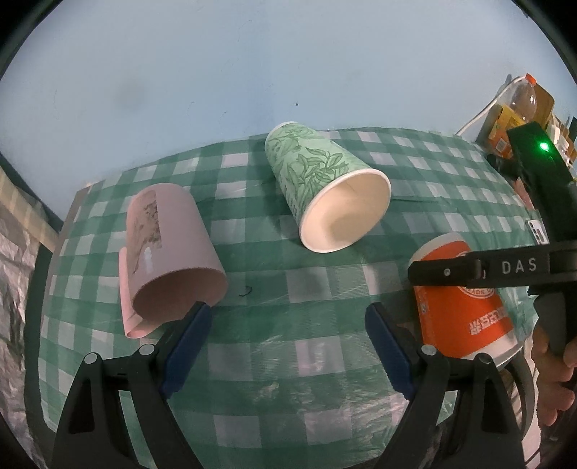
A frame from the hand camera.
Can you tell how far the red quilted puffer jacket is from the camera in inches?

can't see any red quilted puffer jacket

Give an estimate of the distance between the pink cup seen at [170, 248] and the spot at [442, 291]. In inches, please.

7.3 inches

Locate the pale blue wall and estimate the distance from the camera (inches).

[252, 72], 8.6 inches

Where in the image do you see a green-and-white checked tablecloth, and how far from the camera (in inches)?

[289, 361], 6.0 inches

